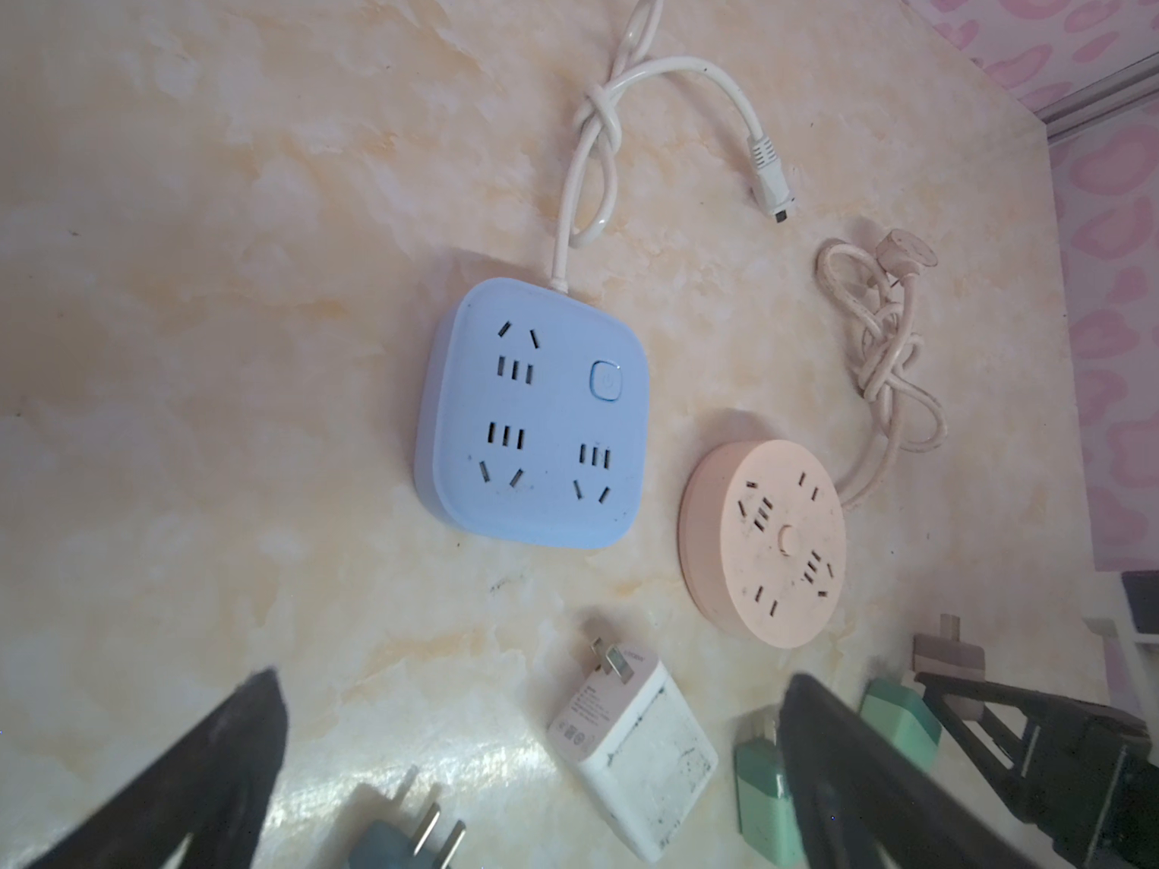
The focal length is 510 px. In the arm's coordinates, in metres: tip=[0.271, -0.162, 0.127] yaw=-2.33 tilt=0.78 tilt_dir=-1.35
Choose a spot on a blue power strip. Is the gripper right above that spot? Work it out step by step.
Blue power strip: at (531, 414)
Going straight down, the gripper lands at: (380, 596)
Gap right in the image ≈ 0.048 m
Gap up in the image ≈ 0.067 m
Image right, in the arm's axes = (cos(yaw), sin(yaw)) = (cos(-2.33), sin(-2.33)) = (-0.688, -0.725)
Image up, in the arm's axes = (-sin(yaw), cos(yaw)) = (0.725, -0.688)
Move = gap right × image right + gap up × image up = 0.048 × (-0.688, -0.725) + 0.067 × (0.725, -0.688) = (0.016, -0.081) m
Goal = tip + move = (0.271, -0.162) + (0.016, -0.081) = (0.287, -0.243) m
Distance to move = √(0.016² + (-0.081)²) = 0.083 m
Lined up (within 0.02 m)? 0.083 ≥ 0.02, so no
